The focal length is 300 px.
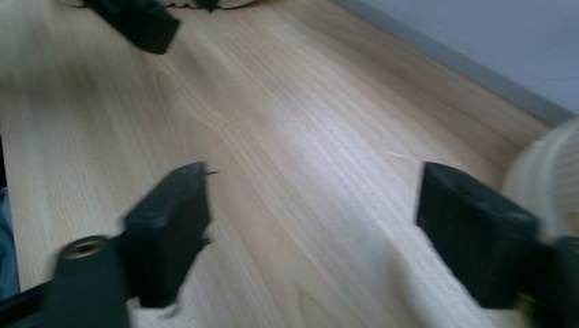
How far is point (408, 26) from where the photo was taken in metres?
0.184

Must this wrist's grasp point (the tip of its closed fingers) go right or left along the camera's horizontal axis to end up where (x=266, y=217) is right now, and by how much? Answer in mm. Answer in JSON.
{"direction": "left", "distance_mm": 20}

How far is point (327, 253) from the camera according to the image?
0.140 m

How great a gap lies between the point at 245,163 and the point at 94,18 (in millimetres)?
235

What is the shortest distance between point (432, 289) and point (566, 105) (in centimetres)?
10.9

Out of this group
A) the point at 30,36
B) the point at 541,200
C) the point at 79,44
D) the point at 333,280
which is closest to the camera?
the point at 541,200

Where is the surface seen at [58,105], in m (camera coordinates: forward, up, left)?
(0.230, 0.045, 0.180)

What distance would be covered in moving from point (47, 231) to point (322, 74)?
195 millimetres

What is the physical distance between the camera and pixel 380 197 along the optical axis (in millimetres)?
147

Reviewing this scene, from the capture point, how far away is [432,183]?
86mm

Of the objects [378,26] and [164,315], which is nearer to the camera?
[164,315]

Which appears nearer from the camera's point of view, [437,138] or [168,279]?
[168,279]

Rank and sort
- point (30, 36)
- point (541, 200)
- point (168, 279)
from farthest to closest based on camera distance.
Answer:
point (30, 36) > point (541, 200) > point (168, 279)

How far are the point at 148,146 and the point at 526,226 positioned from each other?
0.635 ft

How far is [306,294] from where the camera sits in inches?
5.24

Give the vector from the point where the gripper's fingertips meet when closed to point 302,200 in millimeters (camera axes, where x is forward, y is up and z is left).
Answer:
(42, -12, 2)

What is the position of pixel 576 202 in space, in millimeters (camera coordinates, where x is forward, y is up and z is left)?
(91, -12, -89)

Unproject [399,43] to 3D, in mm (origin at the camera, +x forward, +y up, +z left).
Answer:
(192, 78, -72)

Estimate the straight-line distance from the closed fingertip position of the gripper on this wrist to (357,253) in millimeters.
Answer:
49

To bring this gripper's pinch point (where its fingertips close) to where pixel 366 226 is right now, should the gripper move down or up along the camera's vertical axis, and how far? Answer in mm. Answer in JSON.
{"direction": "down", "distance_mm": 23}

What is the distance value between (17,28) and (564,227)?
44.4 centimetres

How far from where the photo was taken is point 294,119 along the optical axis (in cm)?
18.0

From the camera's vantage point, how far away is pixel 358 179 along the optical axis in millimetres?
154

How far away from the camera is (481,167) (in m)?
0.145

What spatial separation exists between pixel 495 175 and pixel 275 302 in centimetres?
12.0

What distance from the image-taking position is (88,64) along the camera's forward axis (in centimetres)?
24.6

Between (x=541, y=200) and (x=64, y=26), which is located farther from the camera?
(x=64, y=26)
